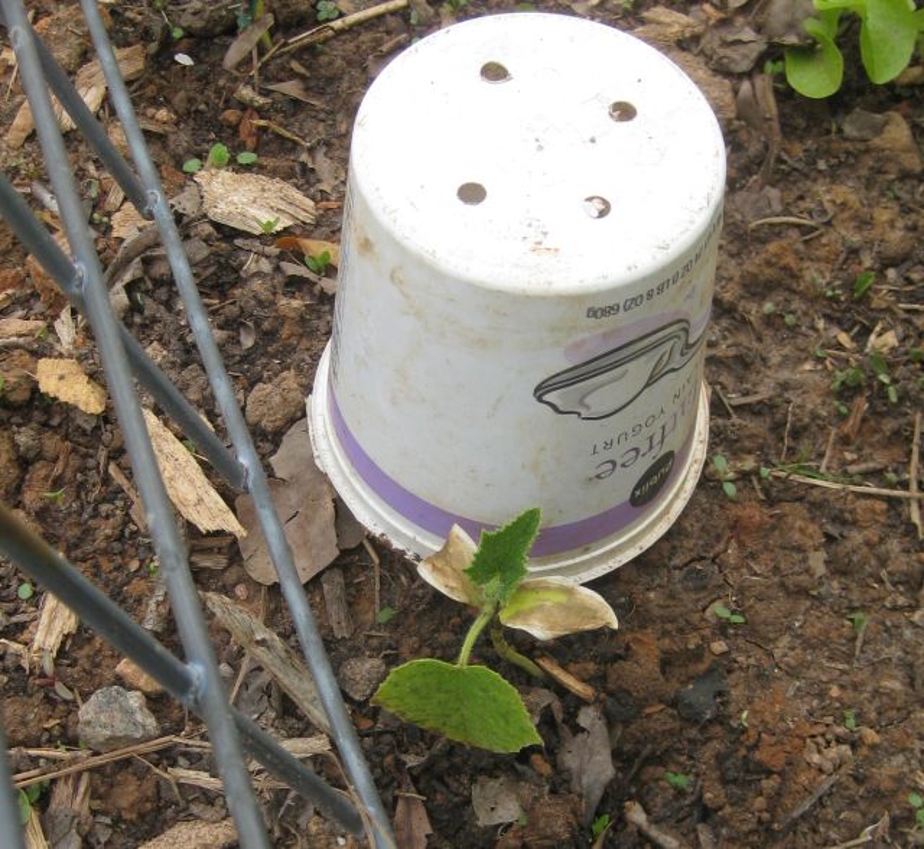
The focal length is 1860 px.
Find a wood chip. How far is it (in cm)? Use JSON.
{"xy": [270, 656], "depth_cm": 54.5}
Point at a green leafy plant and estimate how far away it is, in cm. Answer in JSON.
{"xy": [497, 607], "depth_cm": 53.4}
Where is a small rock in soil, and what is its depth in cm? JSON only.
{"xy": [116, 719], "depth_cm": 55.0}
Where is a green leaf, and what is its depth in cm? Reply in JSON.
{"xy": [459, 703], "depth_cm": 51.7}
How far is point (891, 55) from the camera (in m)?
0.653
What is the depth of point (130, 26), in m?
0.691
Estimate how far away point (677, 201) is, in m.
0.501
